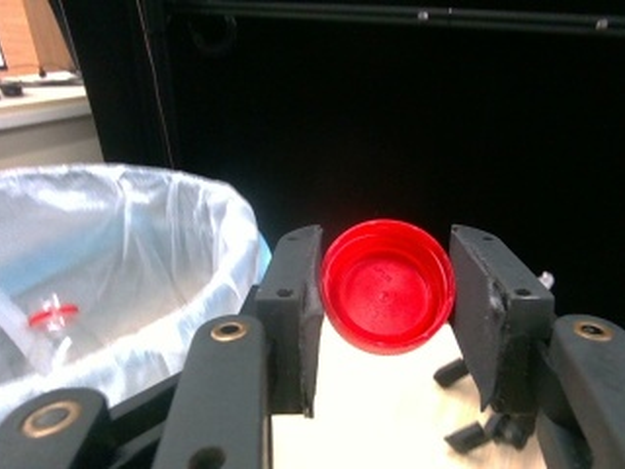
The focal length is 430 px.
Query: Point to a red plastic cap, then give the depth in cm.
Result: (385, 286), 11.0 cm
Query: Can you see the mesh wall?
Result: No
